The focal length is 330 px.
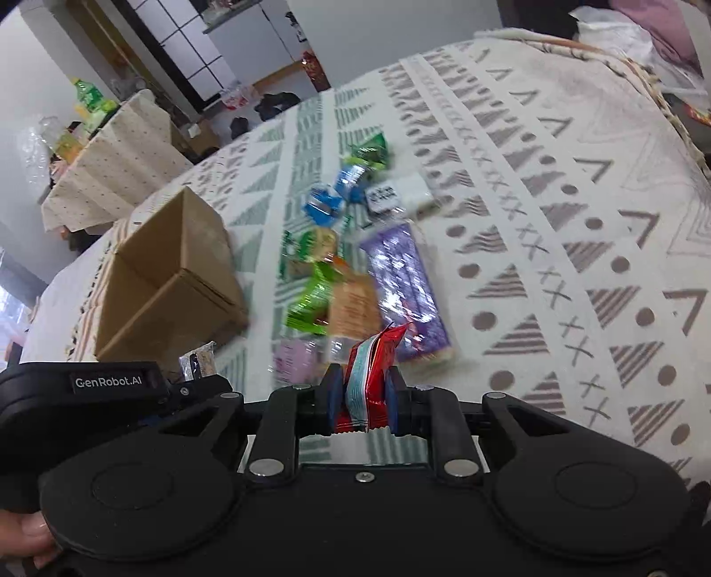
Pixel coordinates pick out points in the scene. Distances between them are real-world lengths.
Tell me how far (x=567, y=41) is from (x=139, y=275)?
736 millimetres

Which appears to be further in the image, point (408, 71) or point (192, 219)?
point (408, 71)

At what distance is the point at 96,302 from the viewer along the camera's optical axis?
0.561 meters

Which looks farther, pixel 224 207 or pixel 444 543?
pixel 224 207

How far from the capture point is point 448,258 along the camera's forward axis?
0.268 meters

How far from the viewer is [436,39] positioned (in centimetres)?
119.7

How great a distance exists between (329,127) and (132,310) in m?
0.401

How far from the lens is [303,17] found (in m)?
1.076

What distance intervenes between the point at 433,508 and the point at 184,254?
0.282 meters

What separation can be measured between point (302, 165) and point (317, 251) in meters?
0.217

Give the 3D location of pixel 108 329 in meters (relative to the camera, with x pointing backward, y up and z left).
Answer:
(-0.294, -0.043, 0.294)

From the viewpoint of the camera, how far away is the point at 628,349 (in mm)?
171

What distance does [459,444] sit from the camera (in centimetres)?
6.5

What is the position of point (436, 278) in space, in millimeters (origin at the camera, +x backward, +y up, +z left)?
(-262, 10, -57)

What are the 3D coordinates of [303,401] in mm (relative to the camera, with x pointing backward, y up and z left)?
(-94, -33, 18)

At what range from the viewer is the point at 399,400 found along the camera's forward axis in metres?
0.096

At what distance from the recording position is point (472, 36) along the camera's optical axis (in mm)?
1172

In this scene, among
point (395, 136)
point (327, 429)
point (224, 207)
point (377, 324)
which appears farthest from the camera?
point (224, 207)

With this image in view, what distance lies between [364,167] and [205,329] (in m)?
0.236

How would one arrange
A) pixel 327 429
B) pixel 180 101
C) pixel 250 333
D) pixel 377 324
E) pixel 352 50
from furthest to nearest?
pixel 180 101 → pixel 352 50 → pixel 250 333 → pixel 377 324 → pixel 327 429

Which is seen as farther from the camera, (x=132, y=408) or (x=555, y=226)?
(x=555, y=226)

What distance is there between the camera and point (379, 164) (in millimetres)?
354

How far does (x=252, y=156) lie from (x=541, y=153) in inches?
19.40
